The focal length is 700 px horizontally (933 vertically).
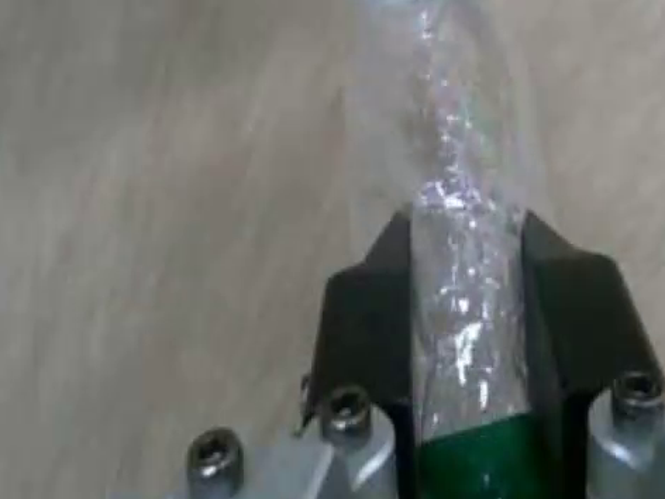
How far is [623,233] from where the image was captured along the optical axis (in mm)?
206

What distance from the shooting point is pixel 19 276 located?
194 mm

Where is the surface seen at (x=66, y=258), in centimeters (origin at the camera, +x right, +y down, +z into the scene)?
(-7.0, 0.1, 19.6)

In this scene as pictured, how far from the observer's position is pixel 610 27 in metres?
0.229

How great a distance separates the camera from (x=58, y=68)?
21.3 centimetres

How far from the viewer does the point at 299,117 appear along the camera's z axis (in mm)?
212

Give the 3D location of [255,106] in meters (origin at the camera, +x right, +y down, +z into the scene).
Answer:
(-0.023, -0.032, 0.213)

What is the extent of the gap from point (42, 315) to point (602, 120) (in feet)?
0.557

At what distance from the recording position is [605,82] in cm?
22.2

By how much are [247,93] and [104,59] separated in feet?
0.140

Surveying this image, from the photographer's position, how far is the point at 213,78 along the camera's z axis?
0.215 m

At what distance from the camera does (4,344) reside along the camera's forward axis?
189 millimetres

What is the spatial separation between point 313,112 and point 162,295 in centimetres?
5.9

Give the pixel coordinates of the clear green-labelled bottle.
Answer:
(434, 105)

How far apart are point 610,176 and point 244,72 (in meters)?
0.117
